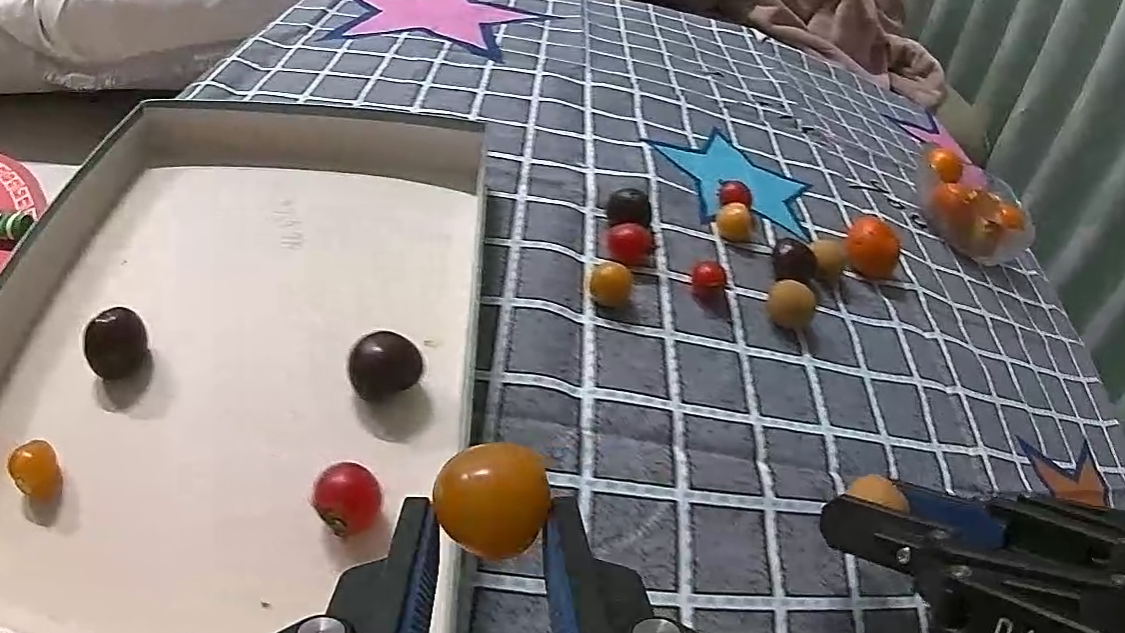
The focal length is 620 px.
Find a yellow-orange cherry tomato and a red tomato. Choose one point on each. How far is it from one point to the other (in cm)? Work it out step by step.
Yellow-orange cherry tomato: at (491, 512), depth: about 11.1 cm
Red tomato: at (348, 497), depth: about 18.6 cm
Difference across the image: about 4.7 cm
Depth difference = 18.6 - 11.1 = 7.5 cm
Total distance = sqrt(difference across the image^2 + depth difference^2) = sqrt(4.7^2 + 7.5^2) = 8.9 cm
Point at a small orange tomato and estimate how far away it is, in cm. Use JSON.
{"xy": [33, 467], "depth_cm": 17.3}
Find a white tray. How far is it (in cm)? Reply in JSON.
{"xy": [286, 115], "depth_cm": 31.5}
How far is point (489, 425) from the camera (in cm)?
23.7
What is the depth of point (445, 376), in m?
0.246
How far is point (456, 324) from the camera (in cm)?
26.5
